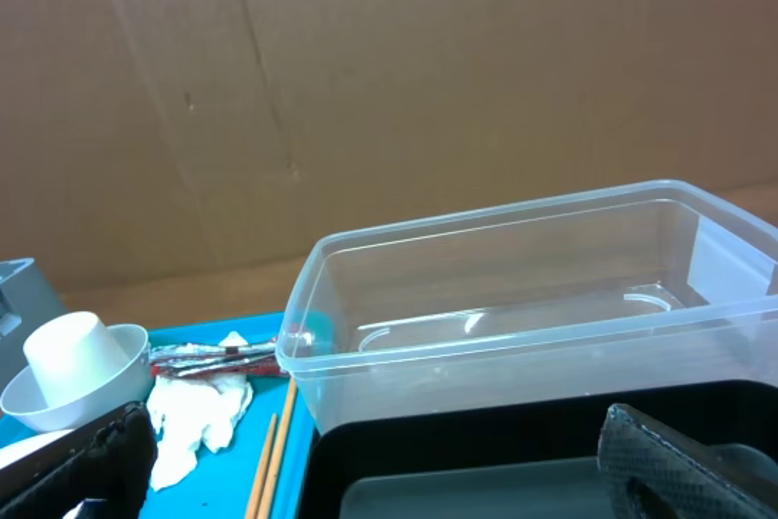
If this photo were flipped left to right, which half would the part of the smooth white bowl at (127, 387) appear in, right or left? Right
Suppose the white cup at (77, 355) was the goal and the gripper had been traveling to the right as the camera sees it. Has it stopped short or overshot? Overshot
